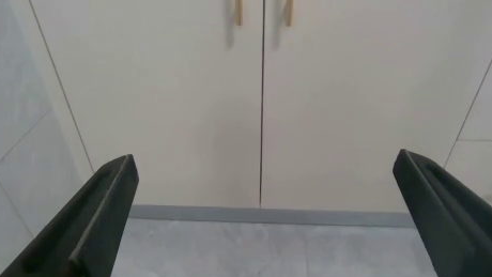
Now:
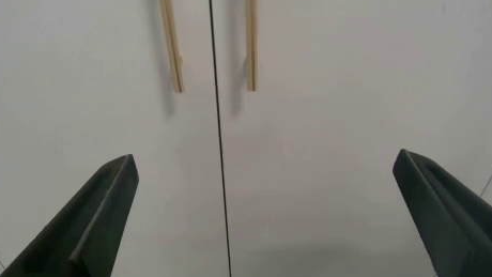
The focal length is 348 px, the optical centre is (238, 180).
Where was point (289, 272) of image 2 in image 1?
[307, 191]
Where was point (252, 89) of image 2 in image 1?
[289, 25]
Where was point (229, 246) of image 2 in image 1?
[262, 161]
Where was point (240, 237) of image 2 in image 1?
[271, 153]
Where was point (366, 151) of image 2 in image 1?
[368, 82]
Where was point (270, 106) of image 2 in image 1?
[300, 41]
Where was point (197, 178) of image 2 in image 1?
[244, 97]
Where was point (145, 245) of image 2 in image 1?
[199, 155]
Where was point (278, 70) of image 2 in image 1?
[307, 13]
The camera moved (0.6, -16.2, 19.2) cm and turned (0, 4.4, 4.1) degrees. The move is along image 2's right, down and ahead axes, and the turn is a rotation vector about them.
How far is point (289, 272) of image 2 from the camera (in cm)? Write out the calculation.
Match in image 1: (307, 191)
Lens distortion: small
Without the rotation = (307, 191) rotated by (0, -4.4, -4.1) degrees = (280, 187)
Disparity in y = 187 - 272 = -85 px
Pixels from centre = 187 - 180 = 7 px
Depth = (focal length * move down - pixels from centre * move ahead) / disparity = (348 * (-16.2) - 7 * 19.2) / (-85) = (-5637.6 - 134.4) / (-85) = -5772 / (-85) = 67.9 cm
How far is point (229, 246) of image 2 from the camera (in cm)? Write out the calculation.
Match in image 1: (262, 161)
Lens distortion: small
Without the rotation = (262, 161) rotated by (0, -4.4, -4.1) degrees = (234, 160)
Disparity in y = 160 - 246 = -86 px
Pixels from centre = 160 - 180 = -20 px
Depth = (focal length * move down - pixels from centre * move ahead) / disparity = (348 * (-16.2) - (-20) * 19.2) / (-86) = (-5637.6 - (-384)) / (-86) = -5253.6 / (-86) = 61.1 cm
